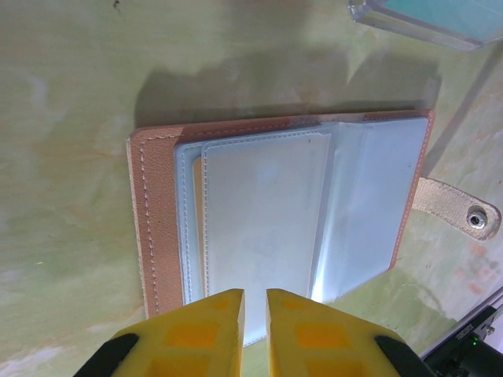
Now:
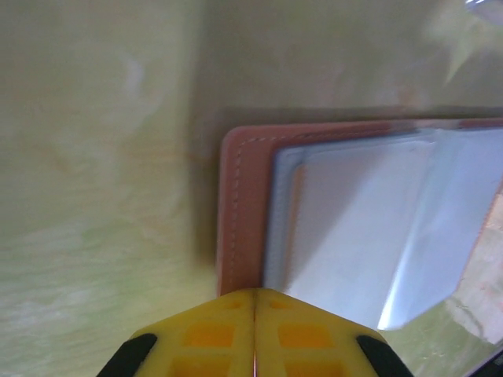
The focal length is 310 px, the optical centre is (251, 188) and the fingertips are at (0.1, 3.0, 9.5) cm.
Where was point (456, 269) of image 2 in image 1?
[387, 248]
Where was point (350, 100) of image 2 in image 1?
[250, 100]
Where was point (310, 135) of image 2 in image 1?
[208, 132]
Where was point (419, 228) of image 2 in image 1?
[336, 209]
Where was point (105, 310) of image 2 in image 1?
[37, 287]
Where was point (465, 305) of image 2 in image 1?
[412, 282]
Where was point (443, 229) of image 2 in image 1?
[365, 211]
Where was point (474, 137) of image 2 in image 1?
[377, 128]
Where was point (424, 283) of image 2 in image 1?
[355, 260]
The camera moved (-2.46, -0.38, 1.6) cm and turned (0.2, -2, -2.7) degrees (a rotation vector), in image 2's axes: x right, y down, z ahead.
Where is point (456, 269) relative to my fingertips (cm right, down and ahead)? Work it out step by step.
Match in image 1: (387, 248)
Lens distortion: small
With the camera's turn undone = (387, 248) rotated by (-0.2, 2, 2.7) degrees = (397, 257)
Parallax in x = 397 - 456 = -59 px
Pixels from centre = 397 - 251 = 146 px
Depth = (focal length * move right - pixels from centre * move ahead) / parallax = (310 * (-2.46) - 146 * 1.6) / (-59) = (-762.6 - 233.6) / (-59) = -996.2 / (-59) = 16.9 cm
Right of the camera ≈ 11.3 cm
Down from the camera ≈ 4.5 cm
From the fingertips = (right, down, depth) - fingertips = (11.3, 4.5, 16.9) - (0.1, 3.0, 9.5) = (11.2, 1.5, 7.4) cm
Would closing now pinch that exact spot? no
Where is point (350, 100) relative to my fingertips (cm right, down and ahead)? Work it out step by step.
Match in image 1: (250, 100)
Lens distortion: small
With the camera's turn undone = (250, 100) rotated by (-0.2, 2, 2.7) degrees = (265, 101)
Parallax in x = 265 - 350 = -85 px
Pixels from centre = 265 - 251 = 14 px
Depth = (focal length * move right - pixels from centre * move ahead) / parallax = (310 * (-2.46) - 14 * 1.6) / (-85) = (-762.6 - 22.4) / (-85) = -785 / (-85) = 9.2 cm
Right of the camera = (x - centre x) * depth / focal length = (350 - 251) * 9.2 / 310 = 2.9 cm
Down from the camera = (y - centre y) * depth / focal length = (100 - 188) * 9.2 / 310 = -2.6 cm
From the fingertips = (right, down, depth) - fingertips = (2.9, -2.6, 9.2) - (0.1, 3.0, 9.5) = (2.8, -5.6, -0.3) cm
Would closing now pinch that exact spot? no
